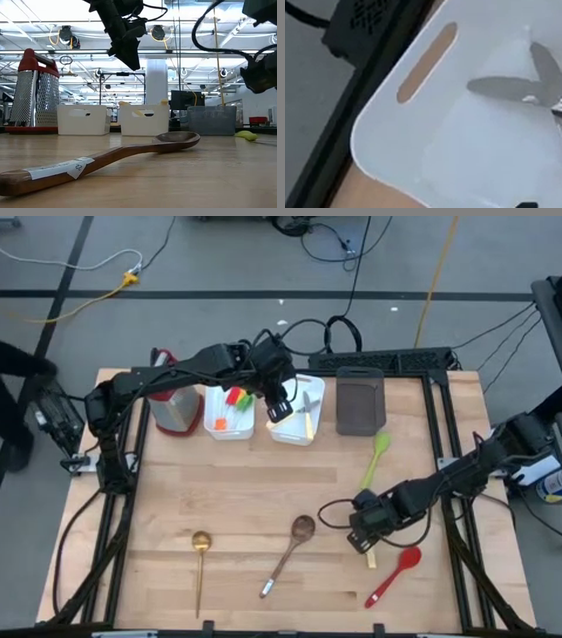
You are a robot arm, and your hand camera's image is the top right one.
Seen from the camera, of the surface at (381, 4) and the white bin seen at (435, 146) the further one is the surface at (381, 4).
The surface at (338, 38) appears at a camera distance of 726mm.
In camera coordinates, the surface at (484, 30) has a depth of 297mm.
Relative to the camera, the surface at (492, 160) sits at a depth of 306mm.
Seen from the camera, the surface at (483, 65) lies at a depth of 320mm.
